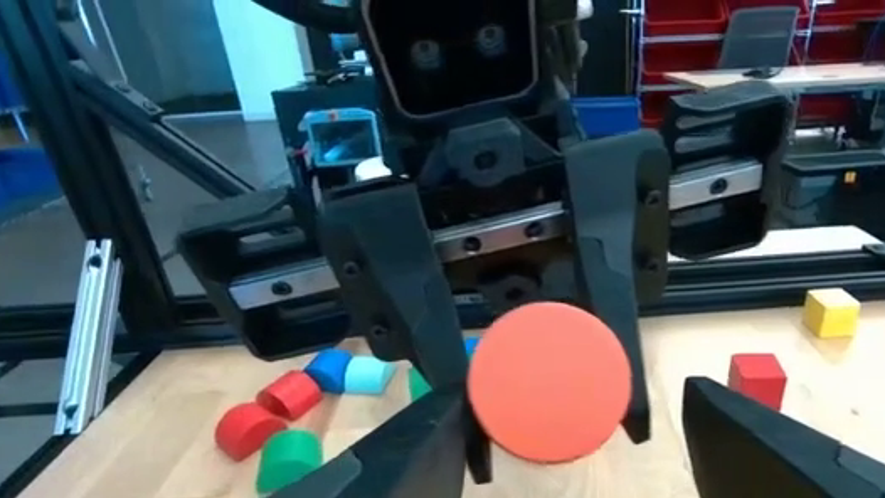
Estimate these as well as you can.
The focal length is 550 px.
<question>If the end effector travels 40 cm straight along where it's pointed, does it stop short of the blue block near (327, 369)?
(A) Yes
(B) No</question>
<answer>B</answer>
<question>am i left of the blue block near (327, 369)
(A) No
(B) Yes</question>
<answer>A</answer>
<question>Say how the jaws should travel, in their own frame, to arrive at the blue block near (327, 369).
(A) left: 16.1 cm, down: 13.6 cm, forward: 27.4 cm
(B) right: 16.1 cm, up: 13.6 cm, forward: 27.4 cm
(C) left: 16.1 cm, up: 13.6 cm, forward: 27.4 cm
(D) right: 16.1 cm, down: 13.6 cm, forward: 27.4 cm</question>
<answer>A</answer>
